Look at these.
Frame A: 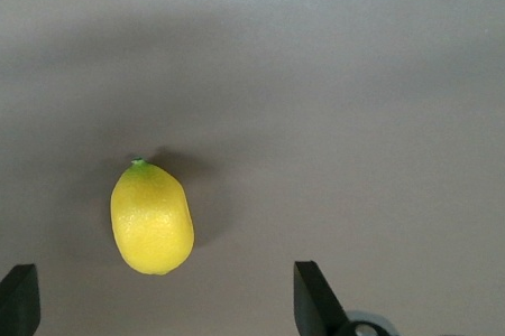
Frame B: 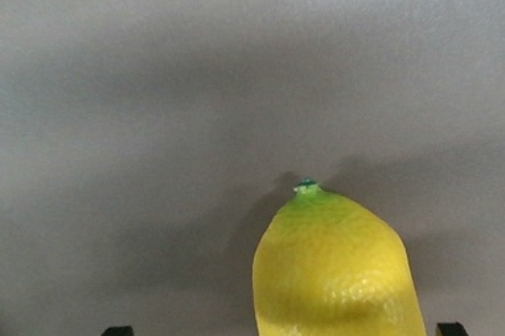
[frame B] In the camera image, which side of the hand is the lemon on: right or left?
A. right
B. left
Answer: A. right
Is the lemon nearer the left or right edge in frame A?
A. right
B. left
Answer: B. left
